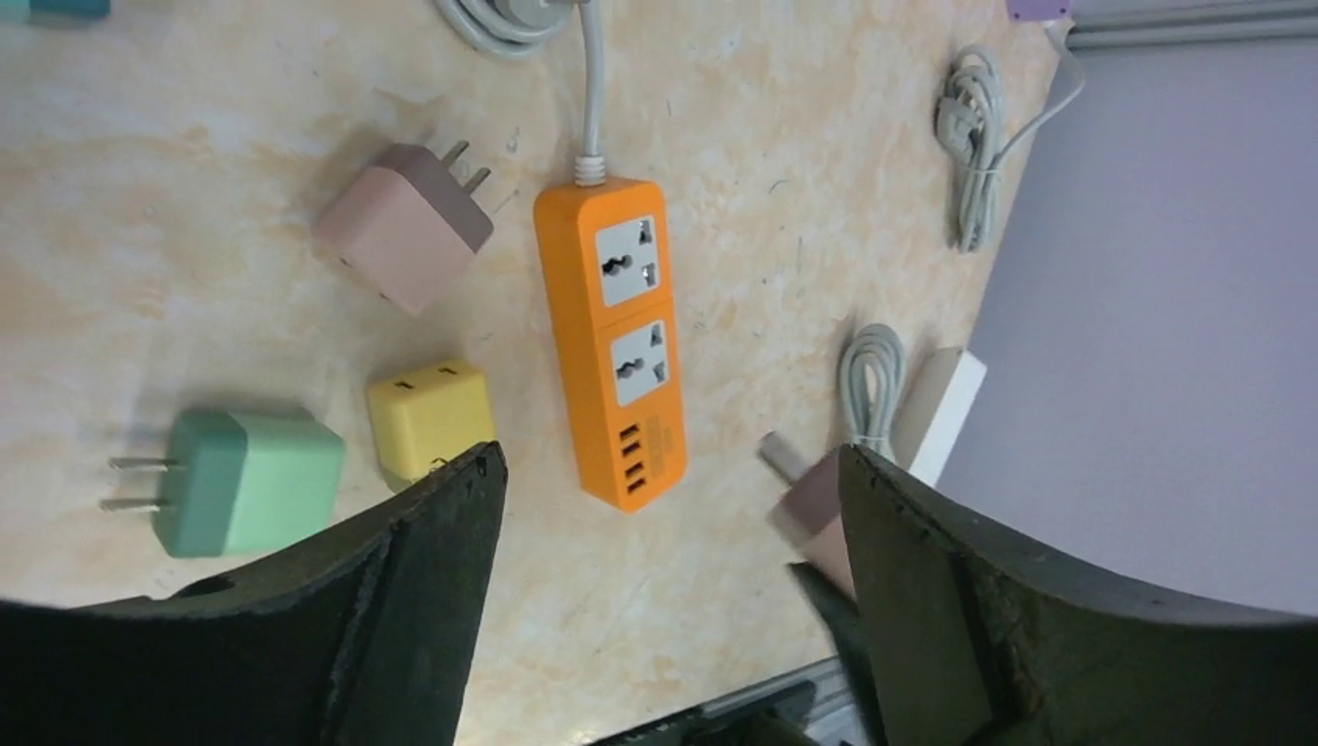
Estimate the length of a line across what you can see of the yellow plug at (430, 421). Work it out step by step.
Actual span ≈ 4.3 cm
Opposite edges: (374, 437), (489, 406)
Span in the image = √((489 - 374)² + (437 - 406)²) = 119 px
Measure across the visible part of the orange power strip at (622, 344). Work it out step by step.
Actual span ≈ 5.6 cm
Opposite edges: (558, 355), (675, 335)
Span in the image = √((675 - 558)² + (355 - 335)²) = 119 px
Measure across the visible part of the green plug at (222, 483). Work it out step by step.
Actual span ≈ 4.4 cm
Opposite edges: (222, 412), (222, 554)
Span in the image = 554 - 412 = 142 px
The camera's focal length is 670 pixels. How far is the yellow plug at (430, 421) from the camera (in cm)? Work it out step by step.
Distance = focal length × actual span / span in the image = 670 × 4.3 / 119 = 24.2 cm
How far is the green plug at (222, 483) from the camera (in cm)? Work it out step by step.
Distance = focal length × actual span / span in the image = 670 × 4.4 / 142 = 20.8 cm
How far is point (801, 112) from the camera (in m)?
0.404
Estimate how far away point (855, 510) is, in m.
0.135
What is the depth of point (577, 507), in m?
0.351
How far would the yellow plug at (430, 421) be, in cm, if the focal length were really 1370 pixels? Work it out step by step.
Distance = focal length × actual span / span in the image = 1370 × 4.3 / 119 = 49.5 cm
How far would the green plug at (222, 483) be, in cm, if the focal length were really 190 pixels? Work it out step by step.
Distance = focal length × actual span / span in the image = 190 × 4.4 / 142 = 5.9 cm
